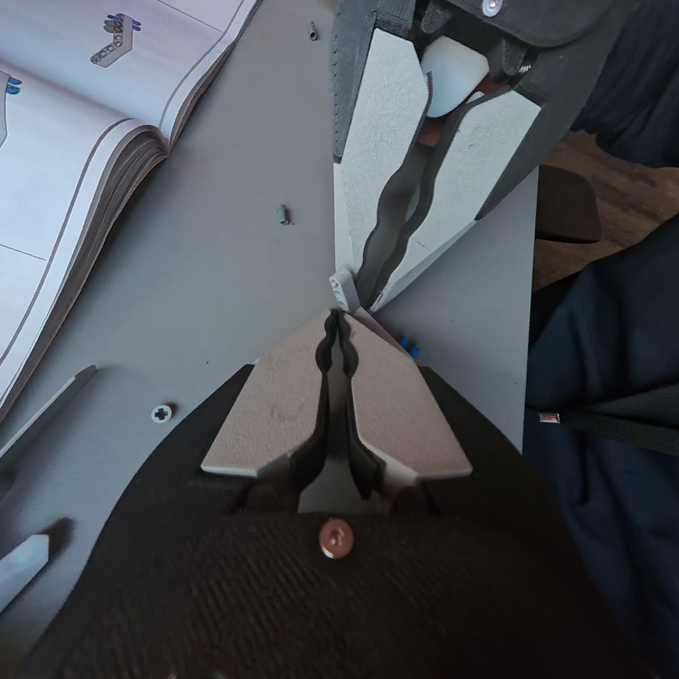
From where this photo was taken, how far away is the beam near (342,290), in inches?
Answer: 5.3 in
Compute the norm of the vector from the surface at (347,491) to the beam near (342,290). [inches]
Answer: 3.8 in
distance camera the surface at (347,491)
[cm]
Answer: 13.6 cm
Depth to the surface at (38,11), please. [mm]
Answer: 141 mm
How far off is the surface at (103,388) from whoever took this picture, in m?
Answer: 0.120 m
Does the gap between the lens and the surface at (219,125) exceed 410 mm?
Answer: no
